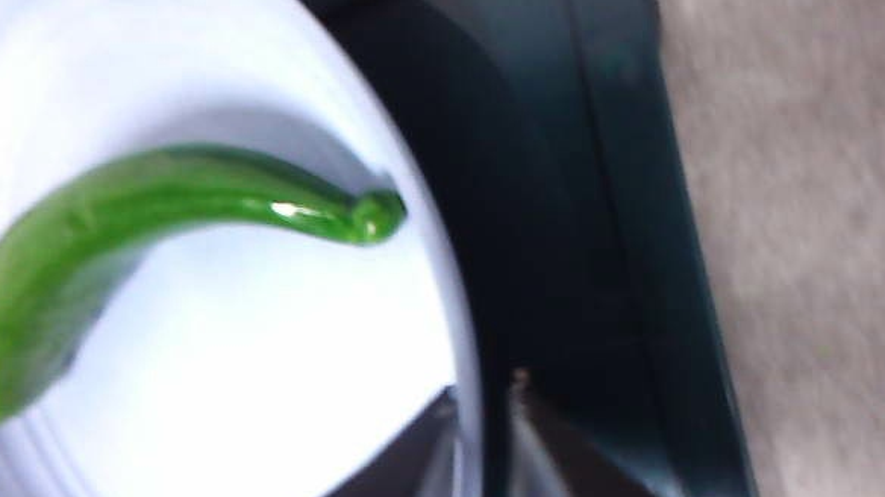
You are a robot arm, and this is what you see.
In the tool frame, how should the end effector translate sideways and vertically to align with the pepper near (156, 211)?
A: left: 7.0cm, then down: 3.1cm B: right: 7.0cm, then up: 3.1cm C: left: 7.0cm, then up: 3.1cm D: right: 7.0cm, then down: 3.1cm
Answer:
C
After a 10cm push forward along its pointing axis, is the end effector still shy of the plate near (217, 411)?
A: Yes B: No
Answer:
B
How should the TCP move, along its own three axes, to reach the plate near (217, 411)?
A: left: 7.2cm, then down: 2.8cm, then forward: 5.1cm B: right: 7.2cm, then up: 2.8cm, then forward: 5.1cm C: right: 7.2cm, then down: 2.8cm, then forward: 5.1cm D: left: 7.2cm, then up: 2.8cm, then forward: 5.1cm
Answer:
A
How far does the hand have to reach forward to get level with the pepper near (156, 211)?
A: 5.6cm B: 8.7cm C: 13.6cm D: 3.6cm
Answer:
D
